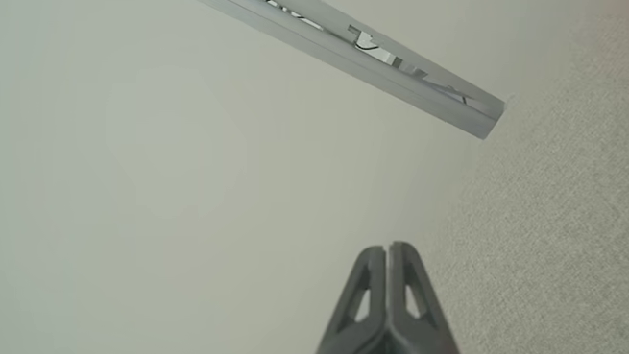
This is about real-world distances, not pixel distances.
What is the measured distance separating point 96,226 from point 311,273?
396 millimetres

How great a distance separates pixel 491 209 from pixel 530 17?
1.400 ft

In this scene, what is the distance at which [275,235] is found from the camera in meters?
0.877

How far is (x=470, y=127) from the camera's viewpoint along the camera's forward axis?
2.406 feet

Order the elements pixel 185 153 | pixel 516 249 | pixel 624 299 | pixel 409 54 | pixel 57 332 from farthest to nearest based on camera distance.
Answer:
1. pixel 57 332
2. pixel 185 153
3. pixel 409 54
4. pixel 516 249
5. pixel 624 299

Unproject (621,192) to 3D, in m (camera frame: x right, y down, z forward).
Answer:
(0.156, 0.007, 0.221)

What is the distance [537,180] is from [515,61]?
0.443 metres

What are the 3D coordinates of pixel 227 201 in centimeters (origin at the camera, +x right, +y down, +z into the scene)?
(-14.9, 4.5, 85.4)

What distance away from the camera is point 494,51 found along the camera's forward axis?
67.8 centimetres

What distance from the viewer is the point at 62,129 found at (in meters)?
0.823

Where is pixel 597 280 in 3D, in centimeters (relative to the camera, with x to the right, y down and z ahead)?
(13.8, 5.0, 21.1)

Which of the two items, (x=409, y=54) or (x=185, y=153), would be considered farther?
(x=185, y=153)

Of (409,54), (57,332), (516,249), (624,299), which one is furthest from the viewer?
(57,332)

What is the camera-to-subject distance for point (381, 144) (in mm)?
766

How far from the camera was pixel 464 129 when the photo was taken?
73.6cm

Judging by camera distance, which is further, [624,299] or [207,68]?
[207,68]

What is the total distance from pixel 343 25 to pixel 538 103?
0.400m

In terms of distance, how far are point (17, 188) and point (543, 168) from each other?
88.3 centimetres

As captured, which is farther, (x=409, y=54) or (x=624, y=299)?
(x=409, y=54)

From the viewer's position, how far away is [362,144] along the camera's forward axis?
0.771 m

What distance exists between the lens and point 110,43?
748mm

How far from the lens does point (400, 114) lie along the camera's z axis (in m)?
0.739

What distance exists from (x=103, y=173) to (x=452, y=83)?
1.959 feet
